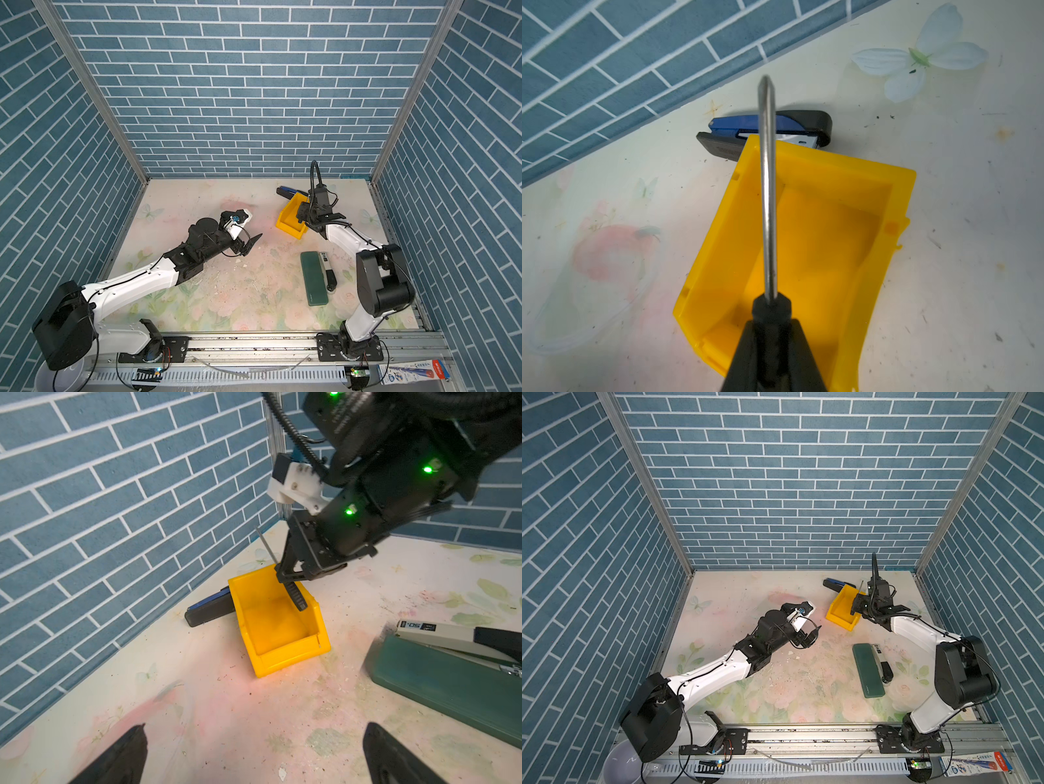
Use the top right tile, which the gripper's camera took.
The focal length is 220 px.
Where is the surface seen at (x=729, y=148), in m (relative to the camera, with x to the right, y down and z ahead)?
(-0.062, -0.051, 0.255)

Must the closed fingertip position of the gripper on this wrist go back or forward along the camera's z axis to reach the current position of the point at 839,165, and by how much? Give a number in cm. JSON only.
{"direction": "forward", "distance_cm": 5.6}

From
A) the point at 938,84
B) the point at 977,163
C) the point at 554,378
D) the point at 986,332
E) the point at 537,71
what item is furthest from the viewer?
the point at 537,71

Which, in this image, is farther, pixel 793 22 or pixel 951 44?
pixel 793 22

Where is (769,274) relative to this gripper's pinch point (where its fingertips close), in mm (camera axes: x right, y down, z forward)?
(2, -29, -19)

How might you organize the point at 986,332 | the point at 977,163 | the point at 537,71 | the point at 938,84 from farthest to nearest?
the point at 537,71 > the point at 938,84 > the point at 977,163 > the point at 986,332

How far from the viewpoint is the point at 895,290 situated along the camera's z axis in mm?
187

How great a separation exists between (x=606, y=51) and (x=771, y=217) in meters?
0.38

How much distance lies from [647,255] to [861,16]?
1.296 feet

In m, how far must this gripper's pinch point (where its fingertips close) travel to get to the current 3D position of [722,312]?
0.13

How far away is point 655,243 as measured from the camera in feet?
0.92

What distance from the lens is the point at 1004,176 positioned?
19.0 centimetres

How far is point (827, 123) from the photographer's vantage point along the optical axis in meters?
0.23

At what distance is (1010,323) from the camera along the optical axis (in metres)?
0.16

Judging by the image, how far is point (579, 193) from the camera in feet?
1.22

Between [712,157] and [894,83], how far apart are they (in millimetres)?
228

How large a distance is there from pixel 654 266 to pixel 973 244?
331 mm

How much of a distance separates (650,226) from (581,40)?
0.24 metres

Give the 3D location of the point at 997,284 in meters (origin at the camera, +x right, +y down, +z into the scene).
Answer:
(0.156, 0.061, 0.170)

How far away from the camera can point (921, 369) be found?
0.546 ft

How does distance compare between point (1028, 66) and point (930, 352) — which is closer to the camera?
point (930, 352)

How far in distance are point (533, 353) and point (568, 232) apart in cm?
17.0

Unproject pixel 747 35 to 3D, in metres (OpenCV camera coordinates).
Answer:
(-0.052, -0.208, 0.310)

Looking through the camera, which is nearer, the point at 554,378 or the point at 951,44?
the point at 951,44

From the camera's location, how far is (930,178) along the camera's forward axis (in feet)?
0.68

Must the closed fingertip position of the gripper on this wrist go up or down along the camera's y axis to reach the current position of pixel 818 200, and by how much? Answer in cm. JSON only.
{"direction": "up", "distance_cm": 4.9}

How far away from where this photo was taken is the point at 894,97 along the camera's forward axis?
0.24m
